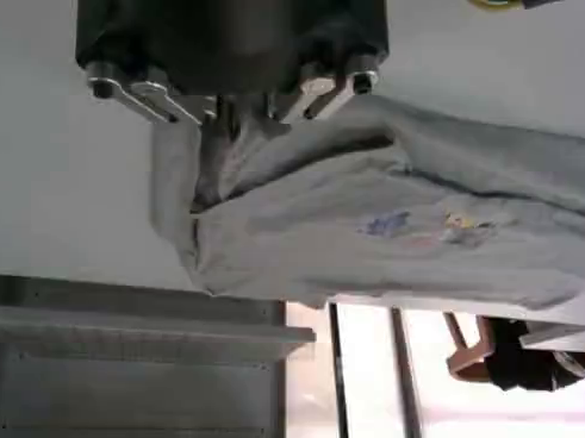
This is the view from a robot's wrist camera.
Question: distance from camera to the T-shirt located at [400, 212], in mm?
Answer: 369 millimeters

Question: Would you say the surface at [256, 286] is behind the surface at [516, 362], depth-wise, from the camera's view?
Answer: No

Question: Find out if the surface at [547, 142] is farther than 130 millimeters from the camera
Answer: Yes

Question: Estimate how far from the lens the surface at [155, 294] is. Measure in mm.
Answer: 1374 millimeters

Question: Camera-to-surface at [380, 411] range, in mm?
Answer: 1761 millimeters

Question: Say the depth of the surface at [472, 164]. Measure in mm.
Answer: 310 millimeters

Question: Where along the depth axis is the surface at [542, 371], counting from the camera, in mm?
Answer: 1771 millimeters

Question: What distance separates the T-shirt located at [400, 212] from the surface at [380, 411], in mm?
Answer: 1649 millimeters

